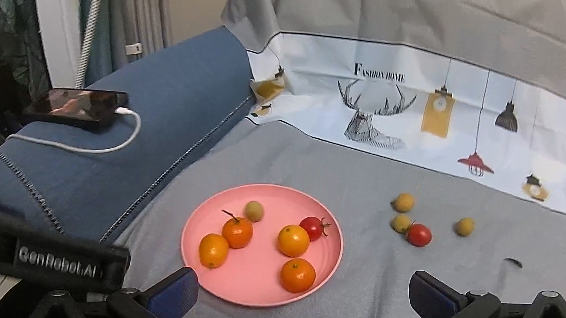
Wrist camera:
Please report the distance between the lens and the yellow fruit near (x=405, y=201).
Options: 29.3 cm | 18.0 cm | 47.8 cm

47.8 cm

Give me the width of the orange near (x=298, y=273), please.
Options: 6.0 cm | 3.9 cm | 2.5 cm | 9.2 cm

3.9 cm

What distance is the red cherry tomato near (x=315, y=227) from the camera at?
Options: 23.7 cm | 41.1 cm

41.1 cm

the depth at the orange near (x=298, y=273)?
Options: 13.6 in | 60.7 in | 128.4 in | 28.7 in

13.6 in

